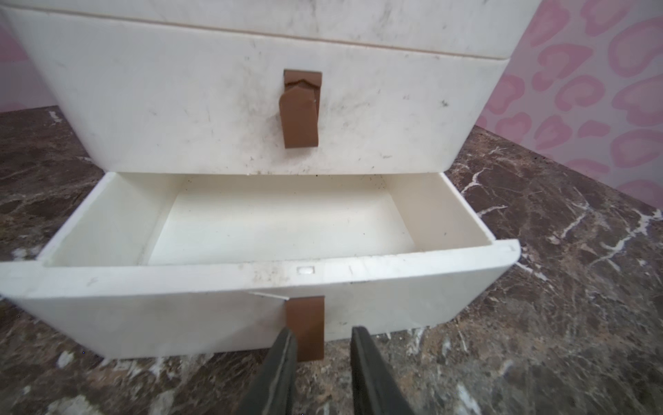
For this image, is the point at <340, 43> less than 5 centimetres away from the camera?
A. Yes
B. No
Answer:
B.
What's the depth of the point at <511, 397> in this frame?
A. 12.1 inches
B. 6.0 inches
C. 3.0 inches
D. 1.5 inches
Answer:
B.
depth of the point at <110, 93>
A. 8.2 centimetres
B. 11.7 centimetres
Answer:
B.
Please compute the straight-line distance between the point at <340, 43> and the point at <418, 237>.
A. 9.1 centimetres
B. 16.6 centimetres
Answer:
B.
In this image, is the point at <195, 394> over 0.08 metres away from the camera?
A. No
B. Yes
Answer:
B.
